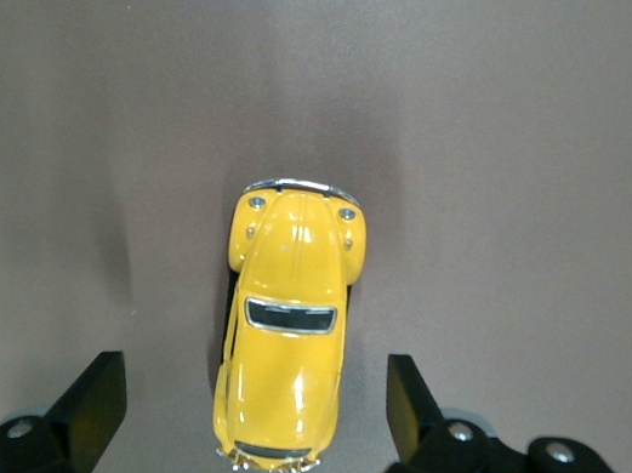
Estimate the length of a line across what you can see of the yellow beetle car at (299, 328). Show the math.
Real size ≈ 3.8 cm
Edge pixels: (227, 320), (344, 333)
Size in the image = √((344 − 227)² + (333 − 320)²) = 118 px
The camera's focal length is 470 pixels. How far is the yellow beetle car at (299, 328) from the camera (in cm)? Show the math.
Distance from the camera = focal length × real size / size in the image = 470 × 3.8 / 118 = 15.1 cm
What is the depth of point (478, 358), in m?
0.187
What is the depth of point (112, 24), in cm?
16.5
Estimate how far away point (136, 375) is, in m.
0.185
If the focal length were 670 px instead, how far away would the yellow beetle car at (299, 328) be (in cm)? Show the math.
Distance from the camera = focal length × real size / size in the image = 670 × 3.8 / 118 = 21.6 cm
